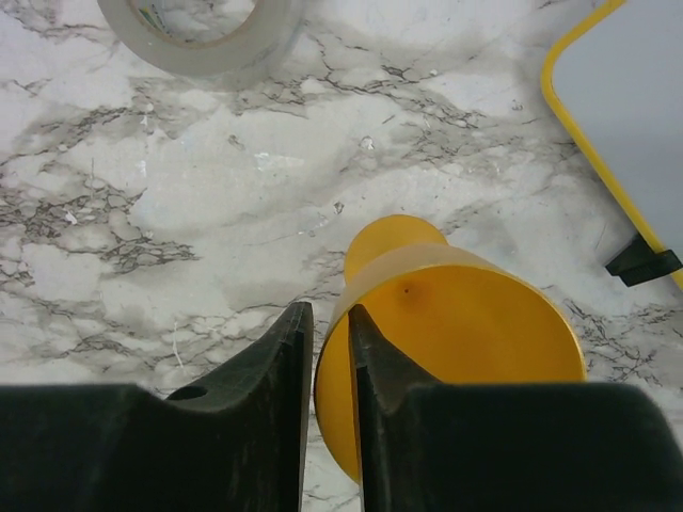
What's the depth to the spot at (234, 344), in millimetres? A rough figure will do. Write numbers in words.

three hundred three millimetres

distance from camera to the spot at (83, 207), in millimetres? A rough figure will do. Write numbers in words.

two hundred eighty-six millimetres

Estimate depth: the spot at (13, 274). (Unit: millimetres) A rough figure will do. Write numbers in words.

two hundred ninety-seven millimetres

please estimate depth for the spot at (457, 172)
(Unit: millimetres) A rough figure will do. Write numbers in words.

two hundred seventy-five millimetres

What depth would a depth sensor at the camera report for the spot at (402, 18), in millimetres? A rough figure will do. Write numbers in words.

two hundred fifty-seven millimetres

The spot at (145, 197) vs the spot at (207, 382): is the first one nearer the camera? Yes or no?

no

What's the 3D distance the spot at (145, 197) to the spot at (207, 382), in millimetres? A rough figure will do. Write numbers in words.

two hundred forty millimetres

